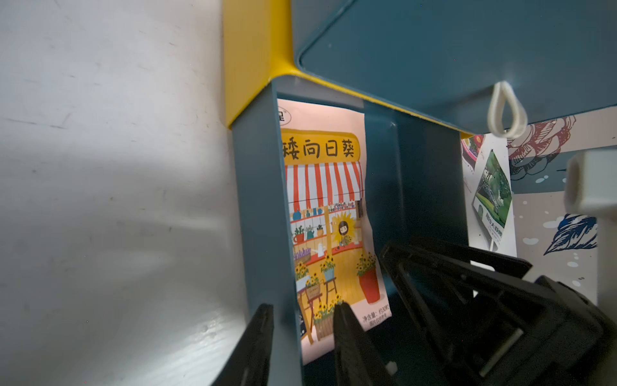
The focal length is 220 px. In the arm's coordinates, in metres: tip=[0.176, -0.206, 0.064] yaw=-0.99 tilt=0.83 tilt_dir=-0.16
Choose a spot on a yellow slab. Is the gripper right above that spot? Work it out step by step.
Yellow slab: at (258, 44)
Spot straight below the gripper: (252, 279)
Gap right in the image ≈ -0.025 m (measured in the arm's xy plane; from this camera angle, the point appears right of the landing spot)
Gap up in the image ≈ 0.105 m
Image right, in the arm's axes = (cos(yaw), sin(yaw)) = (cos(-0.99), sin(-0.99)) = (0.549, -0.836)
Image up, in the arm's axes = (-sin(yaw), cos(yaw)) = (0.836, 0.549)
Move = gap right · image right + gap up · image up = -0.025 · (0.549, -0.836) + 0.105 · (0.836, 0.549) = (0.074, 0.079) m
Goal = tip + move = (0.176, -0.206) + (0.074, 0.079) = (0.250, -0.127) m
Distance to move = √(0.074² + 0.079²) = 0.108 m
Lined up (within 0.02 m)? 0.108 ≥ 0.02, so no
